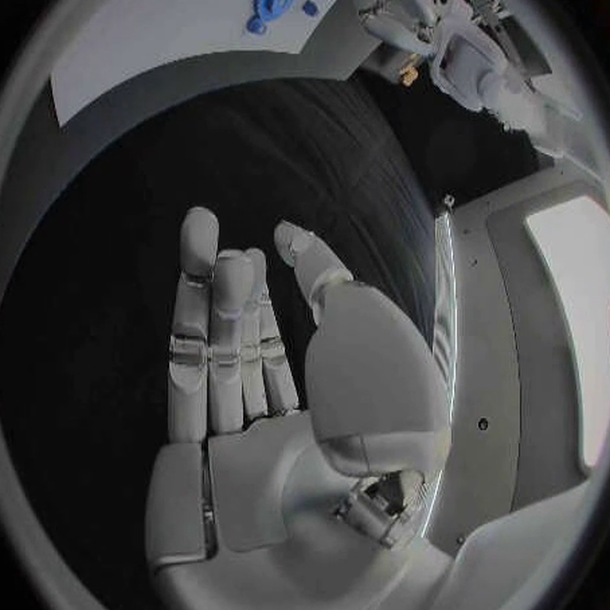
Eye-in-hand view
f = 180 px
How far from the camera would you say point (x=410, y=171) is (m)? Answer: 1.89 metres
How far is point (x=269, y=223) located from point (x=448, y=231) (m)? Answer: 2.64 metres
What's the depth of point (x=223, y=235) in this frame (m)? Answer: 0.55 metres
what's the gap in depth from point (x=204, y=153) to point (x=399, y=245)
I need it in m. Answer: 0.80 metres
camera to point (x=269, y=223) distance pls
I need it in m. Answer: 0.67 metres
